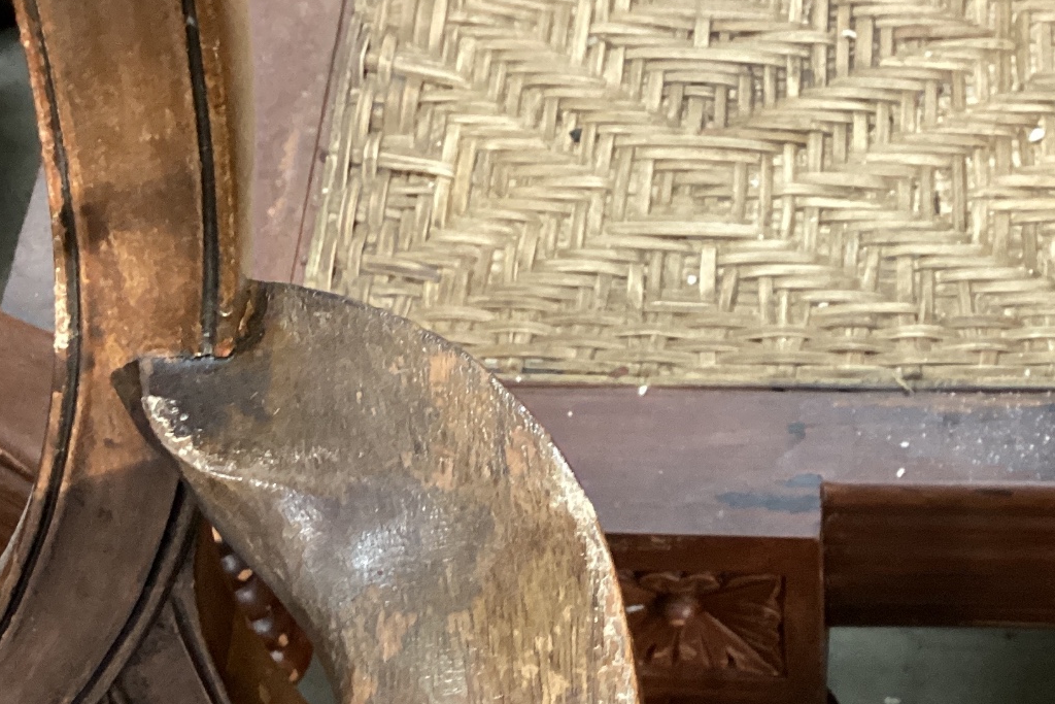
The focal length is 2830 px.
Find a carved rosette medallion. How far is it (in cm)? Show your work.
Pixel: (705, 625)
Endpoints: (632, 618), (783, 631)
Size in pixels = sqrt((783 - 632)**2 + (631 - 618)**2) = 152 px
Actual size ~ 6.5 cm
Distance = focal length * actual size / size in pixels = 2830 * 6.5 / 152 = 121.0 cm
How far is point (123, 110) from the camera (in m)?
0.898
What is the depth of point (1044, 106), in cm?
129.8
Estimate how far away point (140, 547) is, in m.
0.929
